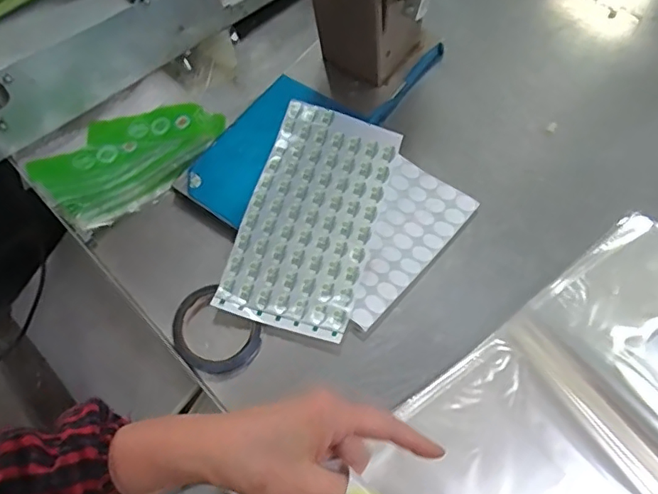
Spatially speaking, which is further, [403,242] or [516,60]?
[516,60]

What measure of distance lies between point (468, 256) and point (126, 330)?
0.855m

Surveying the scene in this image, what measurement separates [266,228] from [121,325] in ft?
2.409

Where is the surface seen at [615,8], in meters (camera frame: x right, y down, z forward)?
(0.400, -0.331, 0.771)

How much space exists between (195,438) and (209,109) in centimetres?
47.1

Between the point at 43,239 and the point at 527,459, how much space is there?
3.429 feet

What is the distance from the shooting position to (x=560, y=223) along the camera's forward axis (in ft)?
2.079

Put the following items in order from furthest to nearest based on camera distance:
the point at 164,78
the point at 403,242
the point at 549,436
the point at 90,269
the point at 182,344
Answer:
the point at 90,269 → the point at 164,78 → the point at 403,242 → the point at 182,344 → the point at 549,436

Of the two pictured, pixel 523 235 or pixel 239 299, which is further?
pixel 523 235

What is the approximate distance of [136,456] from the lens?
0.321m

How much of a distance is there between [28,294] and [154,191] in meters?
0.718

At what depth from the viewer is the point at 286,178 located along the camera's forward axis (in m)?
0.620

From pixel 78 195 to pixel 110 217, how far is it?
4.0 cm

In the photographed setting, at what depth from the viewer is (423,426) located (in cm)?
50.7

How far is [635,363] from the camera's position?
0.511 m

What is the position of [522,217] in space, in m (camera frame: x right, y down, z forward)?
(0.226, -0.034, 0.639)

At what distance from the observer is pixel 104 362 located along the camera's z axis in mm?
1171

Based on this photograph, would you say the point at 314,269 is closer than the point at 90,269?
Yes

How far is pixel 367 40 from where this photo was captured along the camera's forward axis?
62.3 centimetres

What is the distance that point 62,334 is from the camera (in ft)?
3.743

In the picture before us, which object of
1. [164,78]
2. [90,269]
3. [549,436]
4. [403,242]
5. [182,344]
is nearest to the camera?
[549,436]

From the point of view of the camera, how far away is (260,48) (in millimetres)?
736

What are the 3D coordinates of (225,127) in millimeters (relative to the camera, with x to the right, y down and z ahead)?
(-125, -143, 660)
